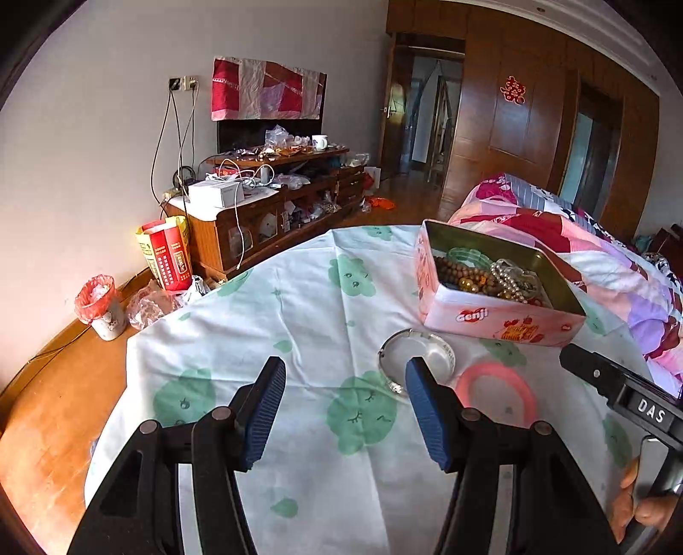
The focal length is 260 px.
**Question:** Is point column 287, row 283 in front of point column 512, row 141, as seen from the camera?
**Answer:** yes

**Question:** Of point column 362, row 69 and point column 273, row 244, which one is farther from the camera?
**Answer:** point column 362, row 69

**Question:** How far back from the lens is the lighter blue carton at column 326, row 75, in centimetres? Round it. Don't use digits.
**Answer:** not visible

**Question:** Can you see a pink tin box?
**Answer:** yes

